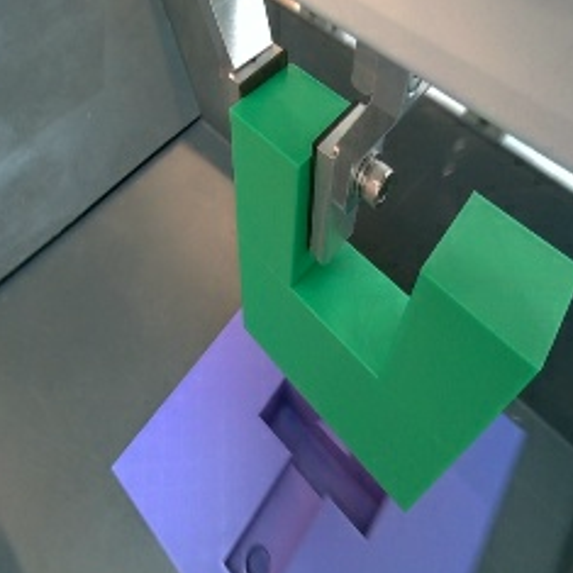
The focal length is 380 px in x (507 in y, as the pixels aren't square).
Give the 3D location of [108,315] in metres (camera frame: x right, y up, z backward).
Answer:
(-0.189, -0.023, -0.397)

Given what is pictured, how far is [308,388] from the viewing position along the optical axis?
0.175 meters

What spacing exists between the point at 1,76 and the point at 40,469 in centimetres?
31.9

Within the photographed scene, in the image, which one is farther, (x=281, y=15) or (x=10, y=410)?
(x=281, y=15)

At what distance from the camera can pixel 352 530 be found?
0.895 ft

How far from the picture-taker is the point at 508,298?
91 mm

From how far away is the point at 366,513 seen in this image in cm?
31.5

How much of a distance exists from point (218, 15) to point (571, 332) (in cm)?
34.0

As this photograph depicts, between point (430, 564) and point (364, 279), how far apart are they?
0.202 metres

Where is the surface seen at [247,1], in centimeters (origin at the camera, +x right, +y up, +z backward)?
(-1.2, 6.8, -12.0)

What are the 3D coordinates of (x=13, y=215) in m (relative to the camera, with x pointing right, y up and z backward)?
(-0.303, 0.059, -0.408)

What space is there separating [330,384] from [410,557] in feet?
0.561

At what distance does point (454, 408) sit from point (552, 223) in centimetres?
26.8

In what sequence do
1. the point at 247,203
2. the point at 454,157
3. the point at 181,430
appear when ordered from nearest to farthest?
1. the point at 247,203
2. the point at 181,430
3. the point at 454,157

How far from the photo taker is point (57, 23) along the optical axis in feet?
1.413

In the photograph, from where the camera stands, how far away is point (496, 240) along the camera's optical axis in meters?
0.099

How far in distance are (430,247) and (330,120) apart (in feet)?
1.003

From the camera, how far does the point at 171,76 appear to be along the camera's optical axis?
1.657ft

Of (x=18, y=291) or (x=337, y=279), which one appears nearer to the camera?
(x=337, y=279)

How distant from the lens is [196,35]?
1.573 ft

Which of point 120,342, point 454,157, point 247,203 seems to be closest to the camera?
point 247,203

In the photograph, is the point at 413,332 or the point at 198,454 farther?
the point at 198,454

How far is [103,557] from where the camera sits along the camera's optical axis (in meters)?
0.305
